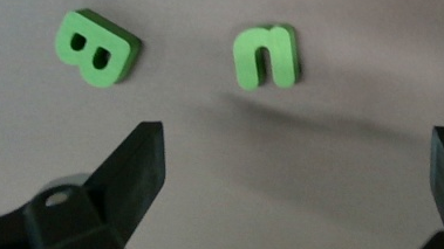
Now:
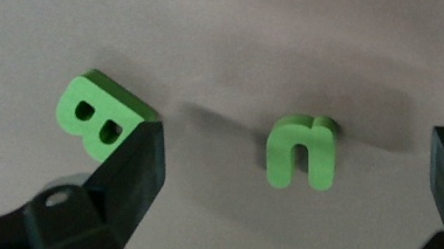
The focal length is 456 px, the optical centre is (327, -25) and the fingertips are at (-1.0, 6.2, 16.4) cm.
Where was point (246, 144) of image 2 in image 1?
[218, 57]
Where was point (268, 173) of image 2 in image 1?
[238, 78]
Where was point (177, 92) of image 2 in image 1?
[155, 18]
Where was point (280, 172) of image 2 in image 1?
[248, 75]
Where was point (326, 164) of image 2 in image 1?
[286, 60]
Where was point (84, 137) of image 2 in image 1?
[80, 65]
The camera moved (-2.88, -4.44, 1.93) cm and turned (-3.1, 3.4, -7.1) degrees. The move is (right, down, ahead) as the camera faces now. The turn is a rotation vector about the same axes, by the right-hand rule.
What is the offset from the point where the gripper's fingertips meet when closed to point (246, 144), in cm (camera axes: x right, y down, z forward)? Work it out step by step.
Same point in image 1: (218, 57)
Lens distortion: small
Corrected for the turn = (218, 57) rotated by (3.1, -3.4, 7.1) degrees = (182, 17)
Disparity in y = 17 - 144 = -127 px
Pixels from centre = 17 - (-25) = 42 px
Depth = (focal length * move down - pixels from centre * move ahead) / disparity = (456 * (-4.44) - 42 * 1.93) / (-127) = (-2024.64 - 81.06) / (-127) = -2105.7 / (-127) = 16.6 cm
Right of the camera = (x - centre x) * depth / focal length = (246 - 327) * 16.6 / 456 = -2.9 cm
Down from the camera = (y - centre y) * depth / focal length = (144 - (-25)) * 16.6 / 456 = 6.2 cm
Offset = (right, down, depth) - fingertips = (-2.9, 6.2, 16.6) - (-1.0, 6.2, 16.4) = (-1.9, 0.0, 0.2) cm
Between the fingers? yes
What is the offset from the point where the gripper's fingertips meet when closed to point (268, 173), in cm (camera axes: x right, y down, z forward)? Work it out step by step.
Same point in image 1: (238, 78)
Lens distortion: small
Corrected for the turn = (238, 78) rotated by (3.1, -3.4, 7.1) degrees = (200, 40)
Disparity in y = 40 - 173 = -133 px
Pixels from centre = 40 - (-25) = 65 px
Depth = (focal length * move down - pixels from centre * move ahead) / disparity = (456 * (-4.44) - 65 * 1.93) / (-133) = (-2024.64 - 125.45) / (-133) = -2150.09 / (-133) = 16.2 cm
Right of the camera = (x - centre x) * depth / focal length = (268 - 327) * 16.2 / 456 = -2.1 cm
Down from the camera = (y - centre y) * depth / focal length = (173 - (-25)) * 16.2 / 456 = 7.0 cm
Offset = (right, down, depth) - fingertips = (-2.1, 7.0, 16.2) - (-1.0, 6.2, 16.4) = (-1.1, 0.8, -0.2) cm
Between the fingers? yes
